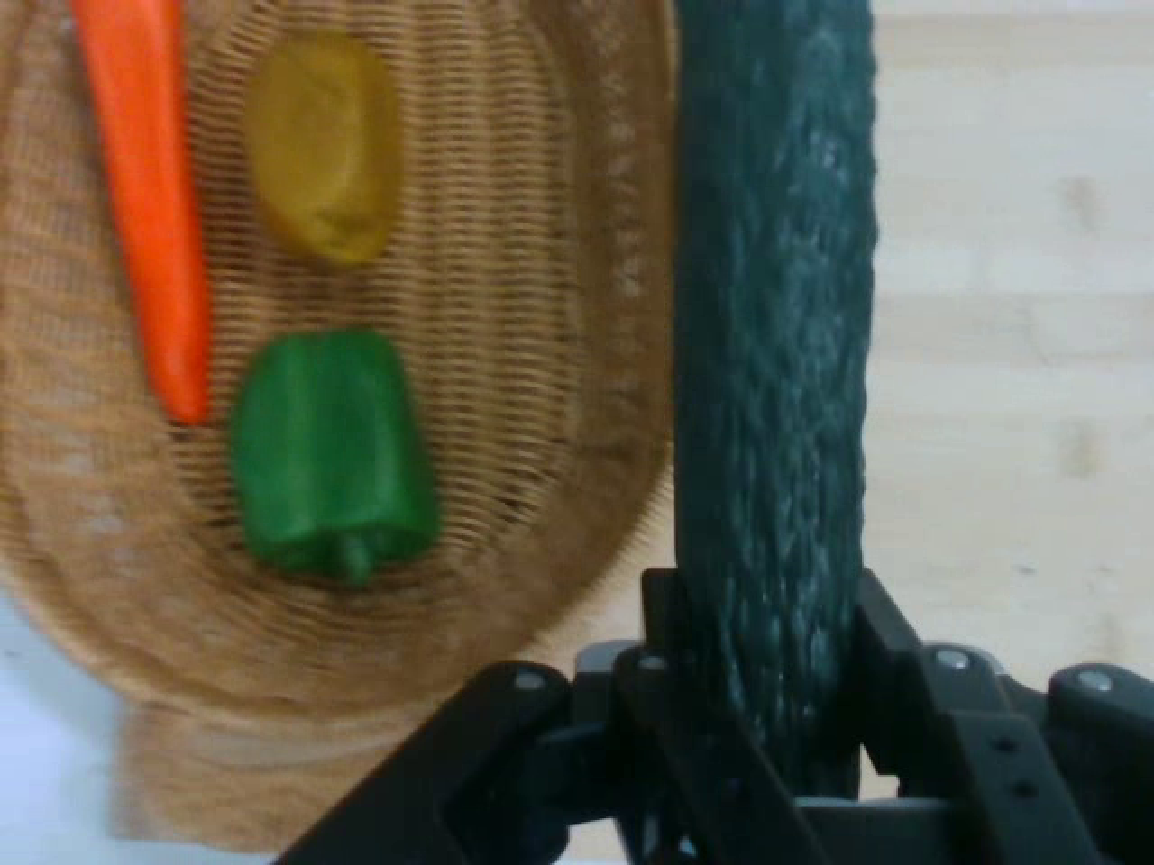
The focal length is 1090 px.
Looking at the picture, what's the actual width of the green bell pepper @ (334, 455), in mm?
Around 65 millimetres, I'd say.

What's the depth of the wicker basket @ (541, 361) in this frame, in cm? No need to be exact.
That's 43 centimetres.

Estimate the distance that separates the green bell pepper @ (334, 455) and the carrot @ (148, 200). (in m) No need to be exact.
Roughly 0.13 metres in a straight line.

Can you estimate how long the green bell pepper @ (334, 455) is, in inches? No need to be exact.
That's around 4 inches.

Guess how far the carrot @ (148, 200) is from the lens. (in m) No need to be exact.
Its depth is about 0.41 metres.

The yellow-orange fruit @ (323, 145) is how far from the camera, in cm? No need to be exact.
Somewhere near 40 centimetres.

